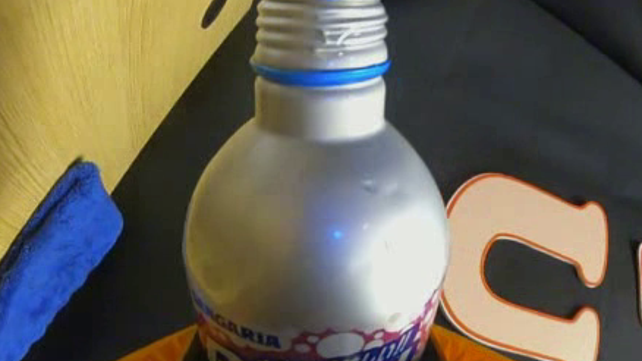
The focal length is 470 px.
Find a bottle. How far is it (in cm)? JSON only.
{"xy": [315, 260], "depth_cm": 8.3}
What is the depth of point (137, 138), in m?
0.514
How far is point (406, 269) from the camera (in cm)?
8.8
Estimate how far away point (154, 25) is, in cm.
39.2
